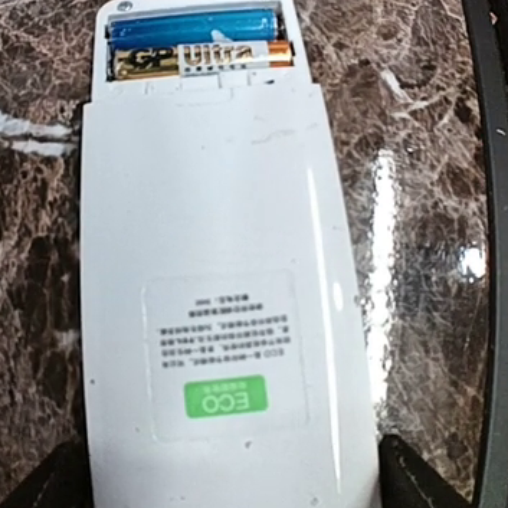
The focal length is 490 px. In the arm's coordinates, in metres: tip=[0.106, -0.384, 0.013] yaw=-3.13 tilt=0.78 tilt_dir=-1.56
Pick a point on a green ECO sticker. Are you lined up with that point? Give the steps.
Green ECO sticker: pixel (223, 397)
Where the gripper would land if lowered vertically: (230, 466)
Gap right in the picture ~ -0.001 m
Gap up in the picture ~ 0.015 m
Picture right, in the arm's axes = (cos(yaw), sin(yaw)) = (cos(-3.13), sin(-3.13)) = (-1.000, -0.012)
Picture up, in the arm's axes = (-sin(yaw), cos(yaw)) = (0.012, -1.000)
Move = gap right * picture right + gap up * picture up = -0.001 * (-1.000, -0.012) + 0.015 * (0.012, -1.000) = (0.001, -0.015) m
New position = tip + move = (0.106, -0.384) + (0.001, -0.015) = (0.107, -0.399) m
Length of the move = sqrt(0.001**2 + (-0.015)**2) = 0.015 m
Lined up (within 0.02 m)? 0.015 < 0.02, so yes
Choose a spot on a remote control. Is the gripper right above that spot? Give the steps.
Remote control: pixel (216, 289)
Where the gripper would land if lowered vertically: (230, 466)
Gap right in the picture ~ -0.003 m
Gap up in the picture ~ 0.035 m
Picture right, in the arm's axes = (cos(yaw), sin(yaw)) = (cos(-3.13), sin(-3.13)) = (-1.000, -0.012)
Picture up, in the arm's axes = (-sin(yaw), cos(yaw)) = (0.012, -1.000)
Move = gap right * picture right + gap up * picture up = -0.003 * (-1.000, -0.012) + 0.035 * (0.012, -1.000) = (0.003, -0.035) m
New position = tip + move = (0.106, -0.384) + (0.003, -0.035) = (0.109, -0.419) m
Length of the move = sqrt(0.003**2 + (-0.035)**2) = 0.035 m
Lined up (within 0.02 m)? 0.035 >= 0.02, so no
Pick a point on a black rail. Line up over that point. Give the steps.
Black rail: pixel (504, 218)
Where the gripper would land if lowered vertically: (230, 466)
Gap right in the picture ~ 0.072 m
Gap up in the picture ~ 0.054 m
Picture right, in the arm's axes = (cos(yaw), sin(yaw)) = (cos(-3.13), sin(-3.13)) = (-1.000, -0.012)
Picture up, in the arm's axes = (-sin(yaw), cos(yaw)) = (0.012, -1.000)
Move = gap right * picture right + gap up * picture up = 0.072 * (-1.000, -0.012) + 0.054 * (0.012, -1.000) = (-0.071, -0.055) m
New position = tip + move = (0.106, -0.384) + (-0.071, -0.055) = (0.035, -0.439) m
Length of the move = sqrt((-0.071)**2 + (-0.055)**2) = 0.090 m
Already lined up (within 0.02 m)? 0.090 >= 0.02, so no
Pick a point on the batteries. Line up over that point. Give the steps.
Batteries: pixel (196, 51)
Where the gripper would land if lowered vertically: (230, 466)
Gap right in the picture ~ -0.007 m
Gap up in the picture ~ 0.092 m
Picture right, in the arm's axes = (cos(yaw), sin(yaw)) = (cos(-3.13), sin(-3.13)) = (-1.000, -0.012)
Picture up, in the arm's axes = (-sin(yaw), cos(yaw)) = (0.012, -1.000)
Move = gap right * picture right + gap up * picture up = -0.007 * (-1.000, -0.012) + 0.092 * (0.012, -1.000) = (0.008, -0.092) m
New position = tip + move = (0.106, -0.384) + (0.008, -0.092) = (0.114, -0.476) m
Length of the move = sqrt(0.008**2 + (-0.092)**2) = 0.092 m
Already lined up (within 0.02 m)? 0.092 >= 0.02, so no
